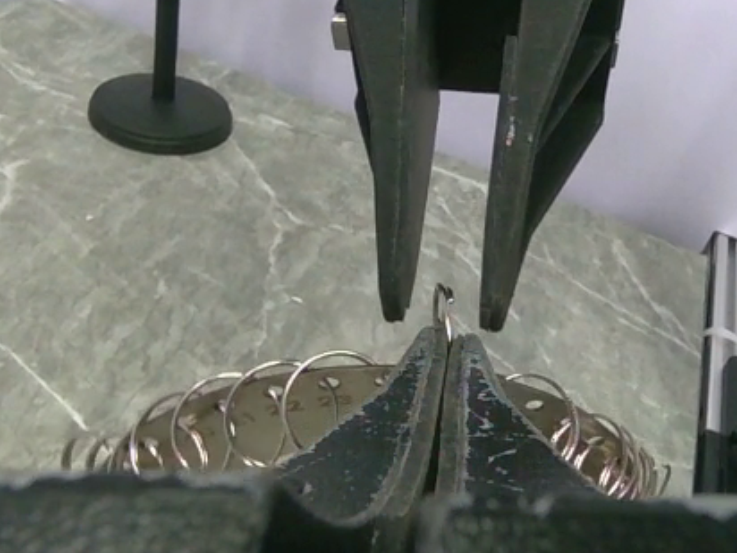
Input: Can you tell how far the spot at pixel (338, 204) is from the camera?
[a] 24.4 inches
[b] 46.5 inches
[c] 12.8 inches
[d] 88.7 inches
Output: a
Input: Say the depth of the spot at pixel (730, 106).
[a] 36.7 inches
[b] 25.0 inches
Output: b
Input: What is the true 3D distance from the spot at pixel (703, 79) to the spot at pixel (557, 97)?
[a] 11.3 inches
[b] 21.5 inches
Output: b
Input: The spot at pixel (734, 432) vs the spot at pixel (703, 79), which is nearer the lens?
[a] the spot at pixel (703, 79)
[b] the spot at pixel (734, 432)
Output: b
